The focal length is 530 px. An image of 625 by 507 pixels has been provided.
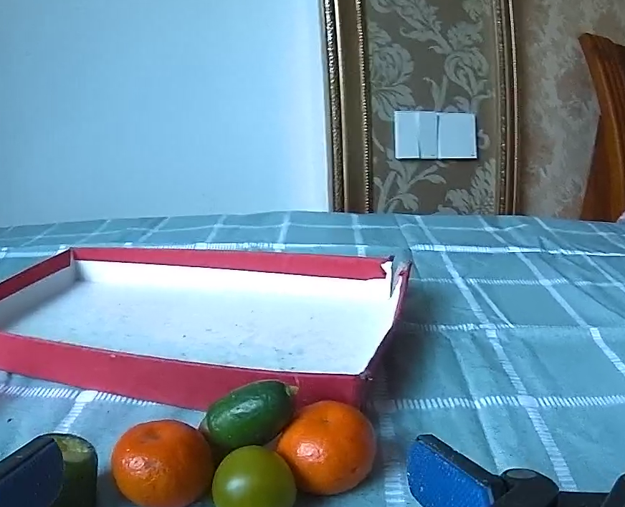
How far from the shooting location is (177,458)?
8.26 inches

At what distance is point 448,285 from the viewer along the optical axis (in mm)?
490

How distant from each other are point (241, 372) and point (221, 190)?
2.551ft

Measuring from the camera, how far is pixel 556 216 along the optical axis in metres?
1.193

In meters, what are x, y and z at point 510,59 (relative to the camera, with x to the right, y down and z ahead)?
(0.417, -0.406, 1.011)

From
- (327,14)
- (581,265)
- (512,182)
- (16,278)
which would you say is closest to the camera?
(16,278)

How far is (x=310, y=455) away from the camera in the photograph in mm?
217

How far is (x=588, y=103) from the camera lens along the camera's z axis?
1146 millimetres

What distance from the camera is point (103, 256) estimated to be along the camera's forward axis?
0.502 m

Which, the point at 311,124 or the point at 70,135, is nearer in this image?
the point at 70,135

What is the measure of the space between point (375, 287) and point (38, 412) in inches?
10.91

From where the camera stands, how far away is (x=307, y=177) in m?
1.050

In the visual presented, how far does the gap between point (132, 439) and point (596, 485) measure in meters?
0.226

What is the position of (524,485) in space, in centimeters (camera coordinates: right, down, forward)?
(3.9, 4.0, 8.5)

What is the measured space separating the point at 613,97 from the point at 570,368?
97.6cm

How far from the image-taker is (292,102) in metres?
1.007

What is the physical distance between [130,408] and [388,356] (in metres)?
0.173

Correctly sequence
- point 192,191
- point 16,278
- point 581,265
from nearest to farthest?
point 16,278 < point 581,265 < point 192,191

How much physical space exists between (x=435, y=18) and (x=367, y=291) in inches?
29.07

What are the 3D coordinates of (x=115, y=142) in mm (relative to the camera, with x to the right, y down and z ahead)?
(-363, -217, 948)

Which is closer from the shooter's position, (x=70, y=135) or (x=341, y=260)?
(x=341, y=260)

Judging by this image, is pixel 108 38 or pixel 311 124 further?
pixel 311 124

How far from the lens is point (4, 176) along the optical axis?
91.0 centimetres
